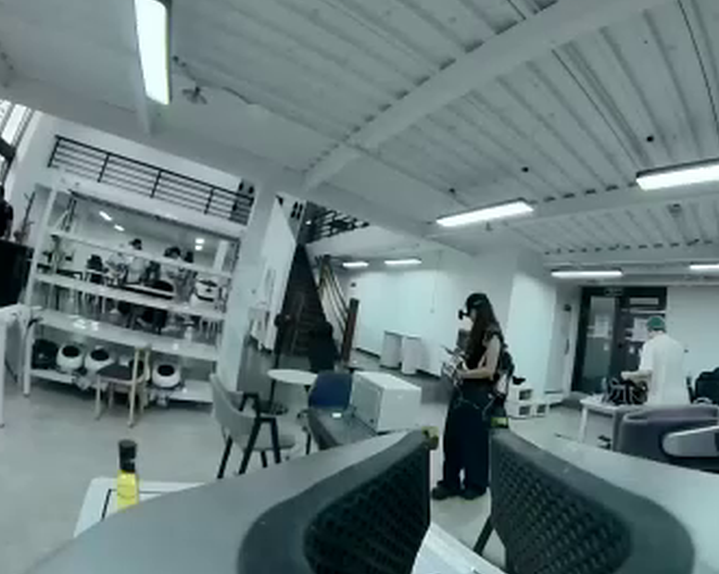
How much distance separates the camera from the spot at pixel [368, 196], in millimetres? 4833 mm
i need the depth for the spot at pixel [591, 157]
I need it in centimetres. 234.2 cm
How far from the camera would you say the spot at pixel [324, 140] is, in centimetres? 343.7 cm
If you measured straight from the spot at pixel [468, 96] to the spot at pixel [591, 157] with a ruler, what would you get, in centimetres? 133.2 cm
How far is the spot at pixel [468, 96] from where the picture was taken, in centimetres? 216.2 cm
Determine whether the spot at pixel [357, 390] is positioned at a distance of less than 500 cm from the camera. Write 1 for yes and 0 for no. 1
